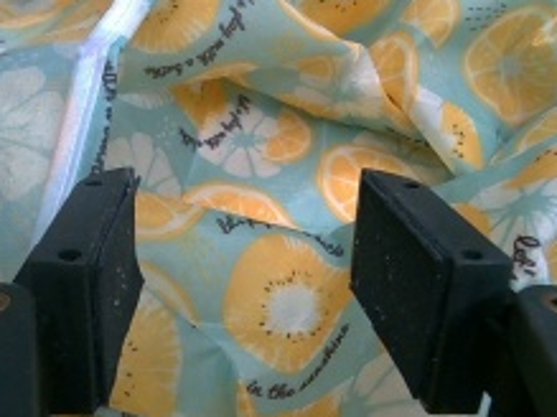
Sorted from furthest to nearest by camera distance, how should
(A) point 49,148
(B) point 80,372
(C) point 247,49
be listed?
(C) point 247,49, (A) point 49,148, (B) point 80,372

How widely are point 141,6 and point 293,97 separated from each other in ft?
0.343

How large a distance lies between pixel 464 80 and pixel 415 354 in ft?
0.587

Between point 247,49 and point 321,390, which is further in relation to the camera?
point 247,49

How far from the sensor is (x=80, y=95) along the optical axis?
0.110 metres

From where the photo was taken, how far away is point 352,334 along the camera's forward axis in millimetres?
157

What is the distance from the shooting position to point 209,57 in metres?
0.194

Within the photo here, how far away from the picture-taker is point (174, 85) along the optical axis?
20.2 centimetres

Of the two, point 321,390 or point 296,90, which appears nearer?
point 321,390

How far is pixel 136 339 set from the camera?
12.3 centimetres

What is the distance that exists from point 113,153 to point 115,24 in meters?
0.071

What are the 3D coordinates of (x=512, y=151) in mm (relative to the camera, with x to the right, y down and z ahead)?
(90, -22, 228)

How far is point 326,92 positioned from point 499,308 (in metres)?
0.157

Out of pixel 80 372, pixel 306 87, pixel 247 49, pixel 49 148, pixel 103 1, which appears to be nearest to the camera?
pixel 80 372

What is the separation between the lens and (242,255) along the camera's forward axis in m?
0.171

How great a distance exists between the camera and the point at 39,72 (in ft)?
0.380

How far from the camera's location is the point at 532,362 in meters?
0.070

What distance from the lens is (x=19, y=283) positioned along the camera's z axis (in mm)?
74

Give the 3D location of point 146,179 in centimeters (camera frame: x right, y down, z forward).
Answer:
(-4.9, -1.1, 19.9)

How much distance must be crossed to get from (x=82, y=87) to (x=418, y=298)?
2.99 inches

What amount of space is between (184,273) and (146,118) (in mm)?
70

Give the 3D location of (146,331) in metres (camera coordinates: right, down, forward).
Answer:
(-0.031, 0.029, 0.125)

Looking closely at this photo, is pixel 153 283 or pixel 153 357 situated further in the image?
pixel 153 283
